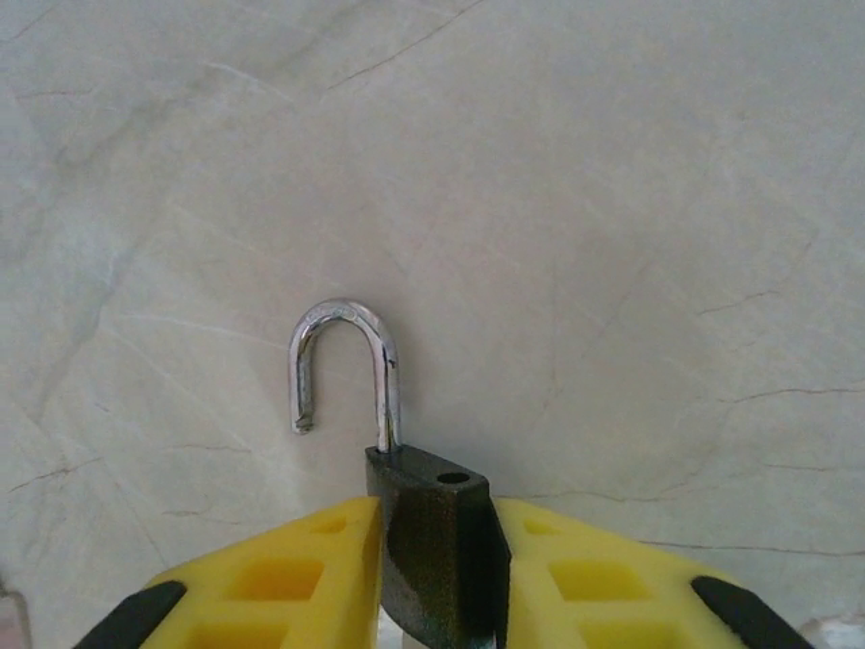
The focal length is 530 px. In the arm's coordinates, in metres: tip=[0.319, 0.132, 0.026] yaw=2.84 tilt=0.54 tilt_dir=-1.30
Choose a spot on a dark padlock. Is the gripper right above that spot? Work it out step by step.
Dark padlock: pixel (435, 529)
Where the gripper would land: (434, 526)
Error right in the picture ≈ 0.003 m
Error up in the picture ≈ 0.003 m
Picture right, in the arm's axes = (cos(yaw), sin(yaw)) = (cos(2.84), sin(2.84)) = (-0.955, 0.297)
Picture up, in the arm's axes = (-sin(yaw), cos(yaw)) = (-0.297, -0.955)
Move = error right × picture right + error up × picture up = 0.003 × (-0.955, 0.297) + 0.003 × (-0.297, -0.955) = (-0.004, -0.002) m
New position = tip + move = (0.319, 0.132) + (-0.004, -0.002) = (0.315, 0.130) m
Distance to move = √((-0.004)² + (-0.002)²) = 0.004 m
Lined up (within 0.02 m)? 0.004 < 0.02, so yes
